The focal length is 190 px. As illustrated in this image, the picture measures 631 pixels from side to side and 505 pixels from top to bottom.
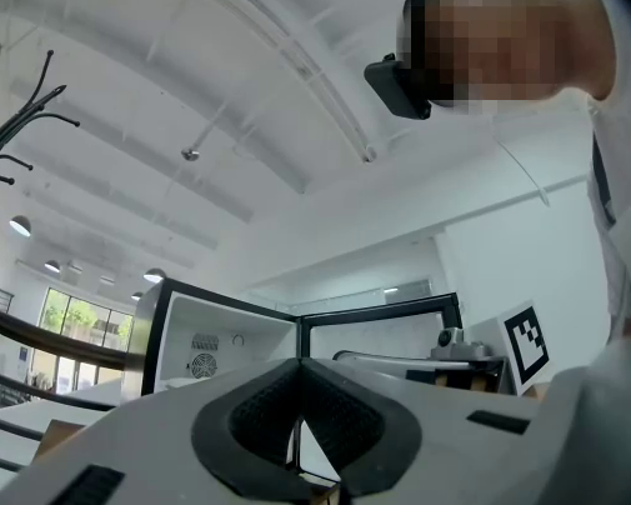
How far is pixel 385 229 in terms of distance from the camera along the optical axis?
2.72m

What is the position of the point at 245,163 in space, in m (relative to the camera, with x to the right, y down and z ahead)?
(-1.311, -1.742, 3.329)

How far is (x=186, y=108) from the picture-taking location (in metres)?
2.24

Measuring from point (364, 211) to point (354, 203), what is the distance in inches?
11.16

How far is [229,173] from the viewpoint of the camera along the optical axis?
11.472ft

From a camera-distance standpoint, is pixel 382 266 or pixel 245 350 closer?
pixel 245 350

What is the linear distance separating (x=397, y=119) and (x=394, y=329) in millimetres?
3390

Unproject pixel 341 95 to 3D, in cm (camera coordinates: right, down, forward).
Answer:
(41.7, -229.3, 235.9)

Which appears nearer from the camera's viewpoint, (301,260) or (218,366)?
(218,366)

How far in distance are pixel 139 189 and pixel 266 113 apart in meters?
3.35

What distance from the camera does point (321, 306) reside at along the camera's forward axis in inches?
192.08

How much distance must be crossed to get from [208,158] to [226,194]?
0.98 meters

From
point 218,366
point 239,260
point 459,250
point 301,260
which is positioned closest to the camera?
point 218,366

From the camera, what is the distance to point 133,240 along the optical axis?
413.7 cm

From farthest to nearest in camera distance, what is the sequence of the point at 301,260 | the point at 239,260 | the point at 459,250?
1. the point at 239,260
2. the point at 301,260
3. the point at 459,250

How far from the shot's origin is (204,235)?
4.90 metres

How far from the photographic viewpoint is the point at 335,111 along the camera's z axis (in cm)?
246.7

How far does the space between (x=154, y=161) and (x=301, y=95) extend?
3.10 meters

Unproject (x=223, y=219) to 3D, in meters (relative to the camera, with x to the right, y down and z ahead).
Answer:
(-2.362, -0.888, 4.509)

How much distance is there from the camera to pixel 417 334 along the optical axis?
488 millimetres

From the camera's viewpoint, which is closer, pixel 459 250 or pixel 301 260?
pixel 459 250

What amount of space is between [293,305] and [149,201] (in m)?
4.69

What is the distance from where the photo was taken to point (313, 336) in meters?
0.64
